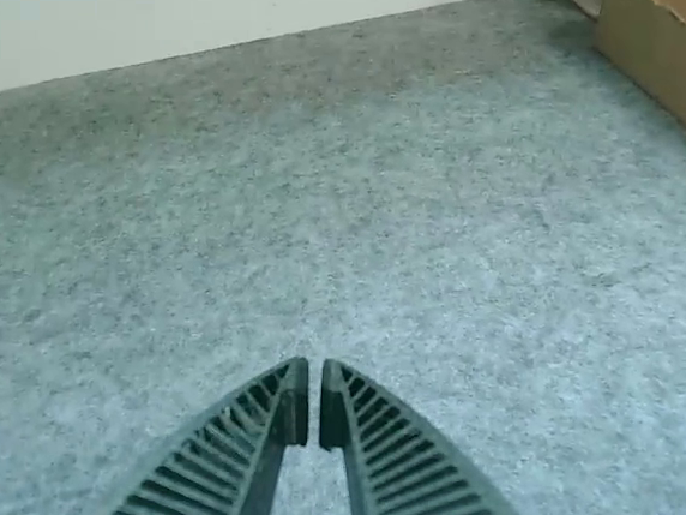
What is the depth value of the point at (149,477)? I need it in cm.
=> About 8.5 centimeters.
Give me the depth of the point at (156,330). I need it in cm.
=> About 24.0 centimeters.
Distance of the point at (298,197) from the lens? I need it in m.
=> Depth: 0.289 meters.
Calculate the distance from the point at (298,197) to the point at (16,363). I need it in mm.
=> Best guess: 151 millimeters.
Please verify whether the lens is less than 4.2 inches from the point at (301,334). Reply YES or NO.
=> NO
